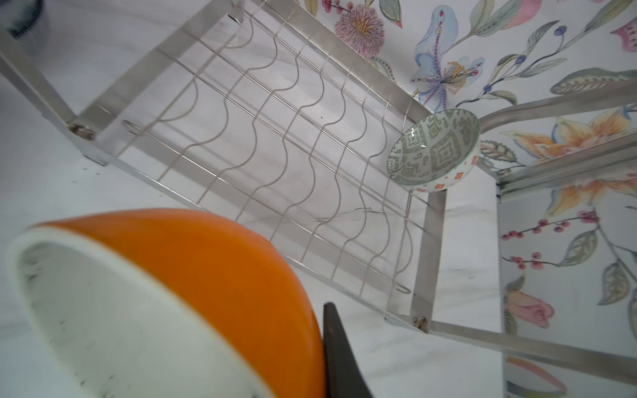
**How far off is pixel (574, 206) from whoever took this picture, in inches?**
16.6

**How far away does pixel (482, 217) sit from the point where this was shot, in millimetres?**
437

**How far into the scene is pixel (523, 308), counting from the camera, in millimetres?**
422

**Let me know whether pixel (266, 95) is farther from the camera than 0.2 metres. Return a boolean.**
True

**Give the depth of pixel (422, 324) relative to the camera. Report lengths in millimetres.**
240

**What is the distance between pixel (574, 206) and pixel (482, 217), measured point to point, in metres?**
0.166

